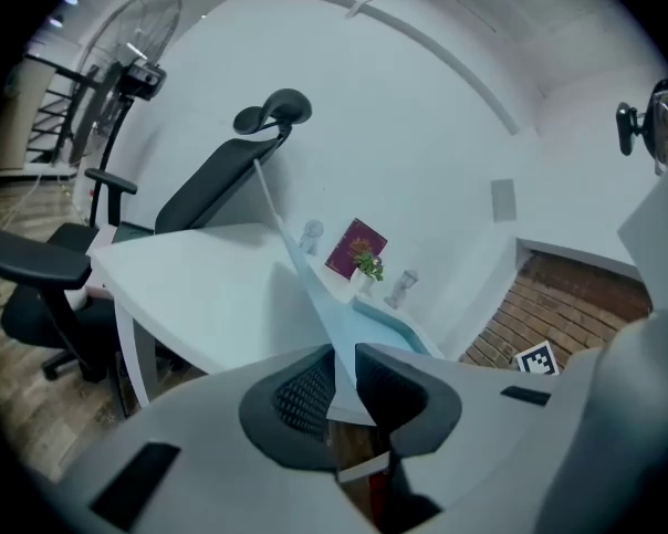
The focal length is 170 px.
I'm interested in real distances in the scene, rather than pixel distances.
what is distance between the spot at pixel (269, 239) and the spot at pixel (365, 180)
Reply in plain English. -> The distance from the spot at pixel (269, 239) to the spot at pixel (365, 180) is 44.0 cm.
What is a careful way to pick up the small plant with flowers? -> Hold it gently by its base rather than by the leaves or flowers, and keep it upright.
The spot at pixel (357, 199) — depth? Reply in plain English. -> In camera coordinates, the spot at pixel (357, 199) has a depth of 64.4 cm.
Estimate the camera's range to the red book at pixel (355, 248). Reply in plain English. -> Measured from the camera, the red book at pixel (355, 248) is 63.7 cm away.
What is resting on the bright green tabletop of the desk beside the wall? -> The desk's tabletop is white, not bright green.
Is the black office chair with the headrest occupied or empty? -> The chair is empty.
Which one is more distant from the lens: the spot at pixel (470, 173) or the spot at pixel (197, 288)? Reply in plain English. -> As for the spot at pixel (470, 173) and the spot at pixel (197, 288), the farther away is the spot at pixel (470, 173).
